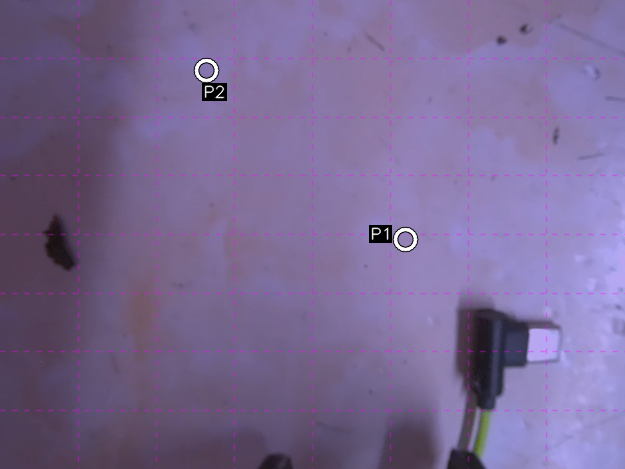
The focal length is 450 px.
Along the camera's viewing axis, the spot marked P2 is 10.2 cm out.
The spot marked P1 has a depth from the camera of 10.0 cm.
